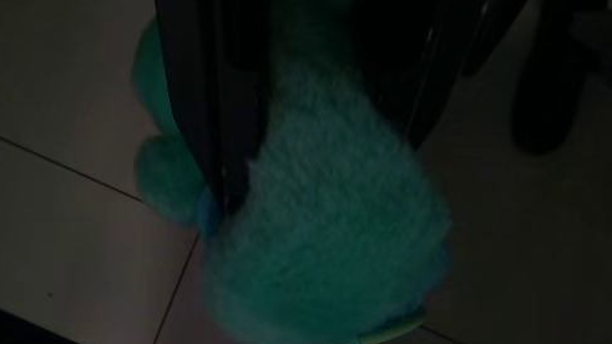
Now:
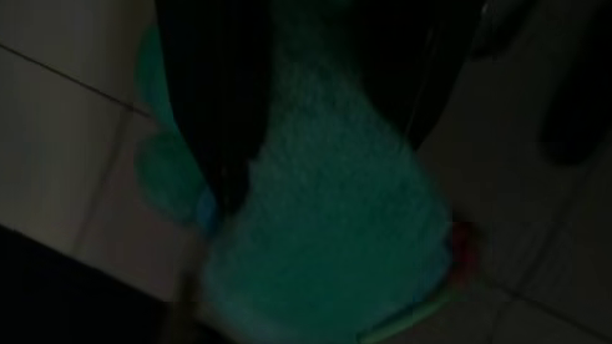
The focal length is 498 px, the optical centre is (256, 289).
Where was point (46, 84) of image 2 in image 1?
[117, 205]
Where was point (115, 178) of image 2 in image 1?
[185, 295]
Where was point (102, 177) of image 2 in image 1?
[173, 294]
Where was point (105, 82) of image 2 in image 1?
hidden
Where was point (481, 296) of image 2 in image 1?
out of view
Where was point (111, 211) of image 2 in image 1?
[181, 325]
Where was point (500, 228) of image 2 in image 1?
[562, 340]
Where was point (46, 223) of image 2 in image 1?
[115, 337]
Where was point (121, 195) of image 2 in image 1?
[191, 310]
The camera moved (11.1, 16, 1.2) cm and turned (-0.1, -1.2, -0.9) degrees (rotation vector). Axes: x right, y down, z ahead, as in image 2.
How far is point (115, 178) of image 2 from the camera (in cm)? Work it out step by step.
In image 1: (185, 295)
Lens distortion: small
With the camera's turn undone = (185, 295) rotated by (0.1, 1.2, 0.9) degrees = (196, 293)
Shift in y = 293 − 178 = 115 px
Pixels from centre = 293 − 289 = 4 px
Depth = (focal length × move down − pixels from centre × move ahead) ÷ shift = (498 × 16 − 4 × 1.2) ÷ 115 = (7968 − 4.8) ÷ 115 = 7963.2 ÷ 115 = 69.2 cm
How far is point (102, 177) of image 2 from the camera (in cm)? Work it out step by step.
In image 1: (173, 294)
Lens distortion: small
With the camera's turn undone = (173, 294) rotated by (0.1, 1.2, 0.9) degrees = (184, 292)
Shift in y = 292 − 177 = 115 px
Pixels from centre = 292 − 289 = 3 px
Depth = (focal length × move down − pixels from centre × move ahead) ÷ shift = (498 × 16 − 3 × 1.2) ÷ 115 = (7968 − 3.6) ÷ 115 = 7964.4 ÷ 115 = 69.3 cm
